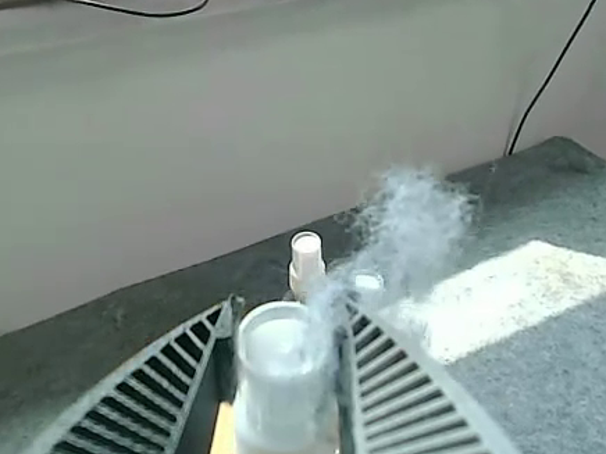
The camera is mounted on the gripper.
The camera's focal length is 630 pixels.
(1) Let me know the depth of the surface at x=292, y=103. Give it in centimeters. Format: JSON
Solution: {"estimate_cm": 57}
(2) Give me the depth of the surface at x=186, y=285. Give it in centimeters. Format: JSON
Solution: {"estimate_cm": 58}
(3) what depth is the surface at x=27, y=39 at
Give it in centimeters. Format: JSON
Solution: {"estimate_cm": 39}
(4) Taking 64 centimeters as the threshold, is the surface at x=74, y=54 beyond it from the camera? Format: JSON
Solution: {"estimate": false}
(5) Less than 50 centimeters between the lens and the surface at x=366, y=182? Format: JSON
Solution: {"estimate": false}
